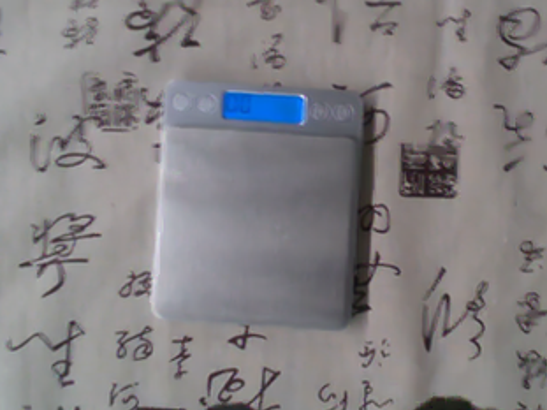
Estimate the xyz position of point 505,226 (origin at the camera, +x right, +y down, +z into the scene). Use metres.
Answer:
(0.121, 0.011, 0.406)

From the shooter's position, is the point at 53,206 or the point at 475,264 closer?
the point at 475,264

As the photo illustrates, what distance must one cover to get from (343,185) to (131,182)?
0.113 m

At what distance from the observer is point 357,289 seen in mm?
414

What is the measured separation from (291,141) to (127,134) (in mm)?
88

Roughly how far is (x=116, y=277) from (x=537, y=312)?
8.71 inches

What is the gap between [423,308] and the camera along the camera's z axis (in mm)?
411

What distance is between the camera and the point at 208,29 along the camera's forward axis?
0.422 m

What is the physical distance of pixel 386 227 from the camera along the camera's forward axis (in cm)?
41.2

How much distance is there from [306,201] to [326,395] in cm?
10.2

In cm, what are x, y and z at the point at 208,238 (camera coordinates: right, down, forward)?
(-3.3, 1.7, 41.6)

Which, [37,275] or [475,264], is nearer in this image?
[475,264]

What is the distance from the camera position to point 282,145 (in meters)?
0.410

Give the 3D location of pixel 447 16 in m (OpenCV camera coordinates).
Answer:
(0.091, -0.099, 0.408)

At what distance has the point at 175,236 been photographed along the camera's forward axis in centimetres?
41.8

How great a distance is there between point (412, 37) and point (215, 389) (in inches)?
8.32

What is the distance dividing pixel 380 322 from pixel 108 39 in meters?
0.207

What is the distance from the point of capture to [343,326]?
41.1 cm

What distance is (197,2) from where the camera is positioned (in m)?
0.422

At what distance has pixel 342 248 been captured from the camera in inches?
16.04
